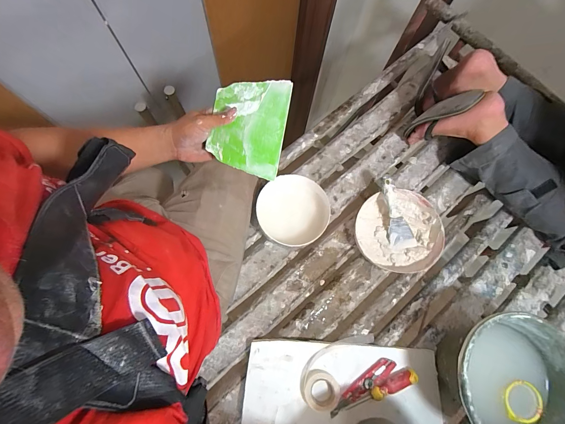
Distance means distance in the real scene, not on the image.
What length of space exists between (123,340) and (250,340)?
1.583ft

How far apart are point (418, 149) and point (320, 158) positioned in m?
0.284

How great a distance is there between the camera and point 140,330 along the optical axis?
0.754 feet

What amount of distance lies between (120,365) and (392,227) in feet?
2.093

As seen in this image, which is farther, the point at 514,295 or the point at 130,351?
the point at 514,295

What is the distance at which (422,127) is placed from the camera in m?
0.698

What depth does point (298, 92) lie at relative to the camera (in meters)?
1.369

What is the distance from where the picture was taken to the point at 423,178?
0.769 metres

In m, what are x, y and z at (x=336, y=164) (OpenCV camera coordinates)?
(0.149, -0.131, 0.767)

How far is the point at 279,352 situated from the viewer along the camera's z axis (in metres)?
0.621

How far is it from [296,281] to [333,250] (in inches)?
4.89

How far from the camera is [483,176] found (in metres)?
0.677

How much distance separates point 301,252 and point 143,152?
16.99 inches

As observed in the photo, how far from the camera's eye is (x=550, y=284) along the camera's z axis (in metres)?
0.698

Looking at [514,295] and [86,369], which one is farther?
[514,295]

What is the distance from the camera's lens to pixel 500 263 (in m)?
0.705

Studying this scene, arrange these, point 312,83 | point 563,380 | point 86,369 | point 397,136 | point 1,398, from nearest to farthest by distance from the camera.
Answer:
point 1,398 → point 86,369 → point 563,380 → point 397,136 → point 312,83

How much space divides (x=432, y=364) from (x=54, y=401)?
72.3cm

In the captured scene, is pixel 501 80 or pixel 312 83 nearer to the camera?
pixel 501 80

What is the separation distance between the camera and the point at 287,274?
0.692 metres

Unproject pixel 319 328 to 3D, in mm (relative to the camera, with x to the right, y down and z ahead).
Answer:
(89, 278, 665)

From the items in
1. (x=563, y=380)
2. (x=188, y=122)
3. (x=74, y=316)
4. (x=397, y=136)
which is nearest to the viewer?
(x=74, y=316)

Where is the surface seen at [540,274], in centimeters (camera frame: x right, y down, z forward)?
(65.0, 15.8, 70.3)
